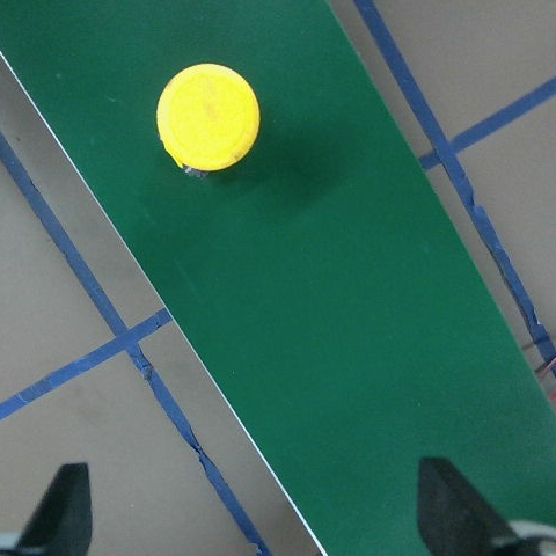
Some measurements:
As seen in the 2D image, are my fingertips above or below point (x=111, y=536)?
above
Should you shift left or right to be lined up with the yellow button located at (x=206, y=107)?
left
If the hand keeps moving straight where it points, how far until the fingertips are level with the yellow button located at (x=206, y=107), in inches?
~2.3 in
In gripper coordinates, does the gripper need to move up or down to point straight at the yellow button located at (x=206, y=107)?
up
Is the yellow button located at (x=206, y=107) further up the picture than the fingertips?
yes
